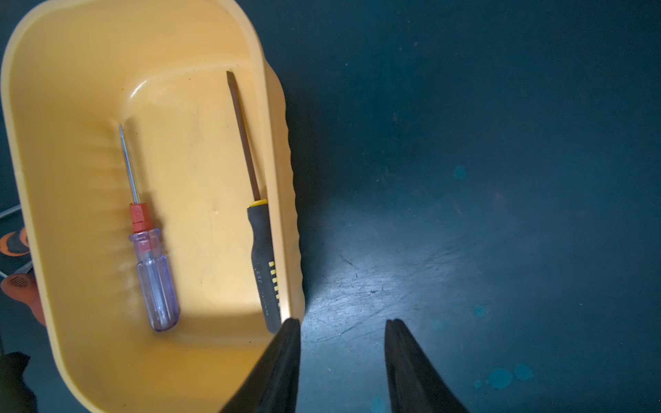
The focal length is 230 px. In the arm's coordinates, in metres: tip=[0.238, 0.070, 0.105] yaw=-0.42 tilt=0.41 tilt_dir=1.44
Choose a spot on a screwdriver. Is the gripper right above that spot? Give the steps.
Screwdriver: at (155, 277)
Spot straight below the gripper: (353, 259)
Offset right in the image ≈ -0.169 m
Offset up in the image ≈ -0.016 m
Image right, in the arm's axes = (cos(yaw), sin(yaw)) = (cos(-0.42), sin(-0.42)) = (0.913, -0.408)
Image up, in the arm's axes = (-sin(yaw), cos(yaw)) = (0.408, 0.913)
Move = offset right × image right + offset up × image up = -0.169 × (0.913, -0.408) + (-0.016) × (0.408, 0.913) = (-0.161, 0.054) m
New position = tip + move = (0.238, 0.070) + (-0.161, 0.054) = (0.077, 0.124) m
Distance to move = √((-0.161)² + 0.054²) = 0.170 m
Lined up (within 0.02 m)? 0.170 ≥ 0.02, so no
